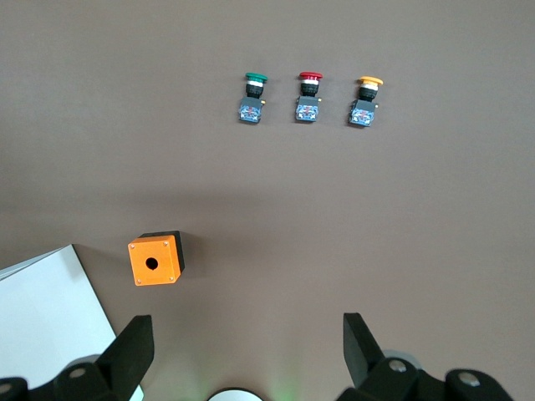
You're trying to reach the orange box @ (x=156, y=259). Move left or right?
Left for the orange box @ (x=156, y=259).

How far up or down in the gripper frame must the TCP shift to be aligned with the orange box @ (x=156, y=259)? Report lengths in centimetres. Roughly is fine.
Move 8 cm down.

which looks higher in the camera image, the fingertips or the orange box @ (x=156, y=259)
The orange box @ (x=156, y=259) is higher in the camera image.

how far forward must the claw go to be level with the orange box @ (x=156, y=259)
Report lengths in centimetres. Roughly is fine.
Roughly 38 cm.

